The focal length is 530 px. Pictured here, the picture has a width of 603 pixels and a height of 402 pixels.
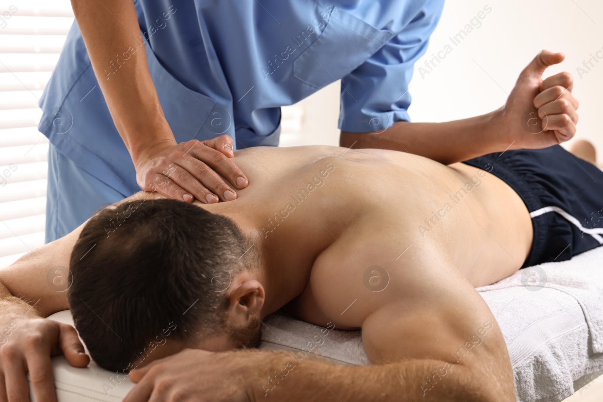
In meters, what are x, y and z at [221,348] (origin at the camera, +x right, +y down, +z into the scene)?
(-0.12, 0.22, 0.80)

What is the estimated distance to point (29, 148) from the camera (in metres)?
2.10

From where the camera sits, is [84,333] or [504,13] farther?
[504,13]

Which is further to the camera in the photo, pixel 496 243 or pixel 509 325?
pixel 496 243

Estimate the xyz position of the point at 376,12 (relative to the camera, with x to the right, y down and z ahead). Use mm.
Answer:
(194, -487, 1379)

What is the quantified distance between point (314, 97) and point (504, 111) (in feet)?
6.38

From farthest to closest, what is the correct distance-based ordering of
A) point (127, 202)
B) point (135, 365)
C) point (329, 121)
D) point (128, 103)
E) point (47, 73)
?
point (329, 121) > point (47, 73) > point (128, 103) > point (127, 202) > point (135, 365)

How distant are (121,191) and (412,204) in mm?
740

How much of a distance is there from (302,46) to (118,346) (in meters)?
0.82

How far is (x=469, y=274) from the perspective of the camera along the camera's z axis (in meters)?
1.13

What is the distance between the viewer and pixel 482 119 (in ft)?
4.42

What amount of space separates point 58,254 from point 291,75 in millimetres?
681

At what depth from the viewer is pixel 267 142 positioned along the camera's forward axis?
1.44 m

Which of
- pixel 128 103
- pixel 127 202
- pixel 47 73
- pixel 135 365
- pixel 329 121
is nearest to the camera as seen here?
pixel 135 365

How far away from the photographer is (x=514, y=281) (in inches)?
48.5

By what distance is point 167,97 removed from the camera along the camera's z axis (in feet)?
4.18

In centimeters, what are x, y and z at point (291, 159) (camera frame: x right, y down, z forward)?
(-2, -9, 115)

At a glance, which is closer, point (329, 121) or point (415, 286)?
point (415, 286)

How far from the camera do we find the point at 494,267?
4.01 ft

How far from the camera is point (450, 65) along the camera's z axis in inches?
102

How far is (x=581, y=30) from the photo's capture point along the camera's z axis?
2.17 metres

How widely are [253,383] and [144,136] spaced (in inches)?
24.2

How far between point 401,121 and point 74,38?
3.06ft
